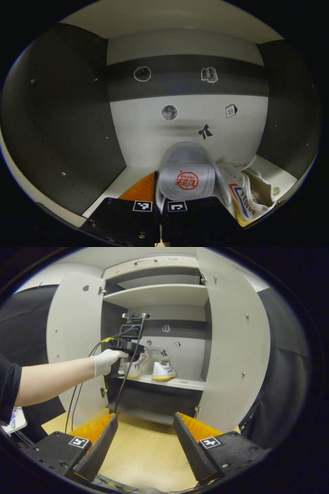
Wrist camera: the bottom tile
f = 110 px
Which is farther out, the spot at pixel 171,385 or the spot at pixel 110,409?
The spot at pixel 110,409
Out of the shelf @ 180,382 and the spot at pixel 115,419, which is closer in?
The spot at pixel 115,419
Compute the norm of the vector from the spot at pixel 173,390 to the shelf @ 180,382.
Approx. 12.2 inches
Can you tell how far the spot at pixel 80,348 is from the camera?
Approx. 12.5 inches
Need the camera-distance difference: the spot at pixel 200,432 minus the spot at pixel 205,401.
Approx. -9.7 inches
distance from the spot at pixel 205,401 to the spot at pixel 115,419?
Approx. 11.8 inches
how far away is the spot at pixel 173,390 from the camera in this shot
Approx. 28.4 inches
